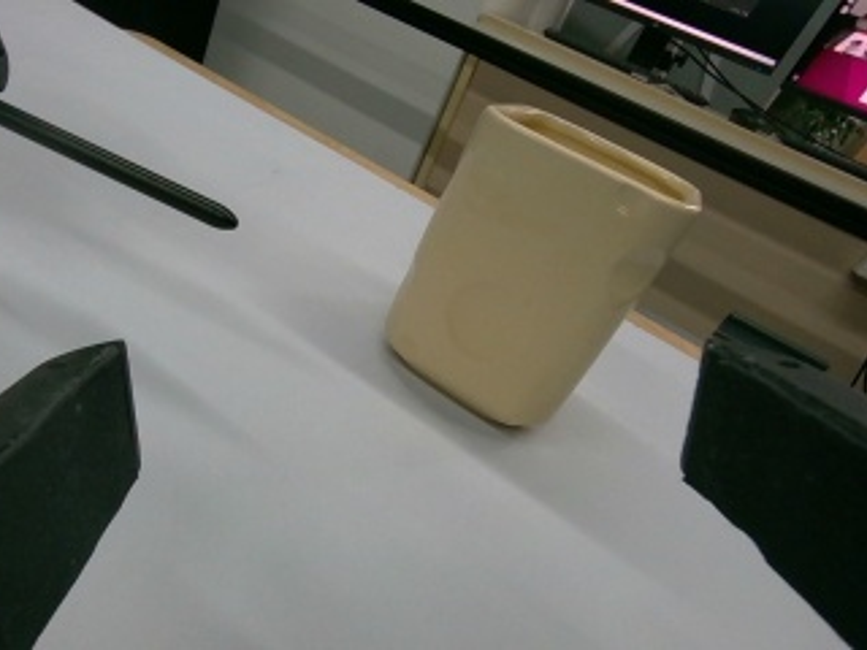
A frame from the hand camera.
I'd like the distance from the camera to the cup. [m] Answer: 0.205
From end to end, how long is the cup (m)? Answer: 0.130
I'm curious how wide the cup is. [m] Answer: 0.078
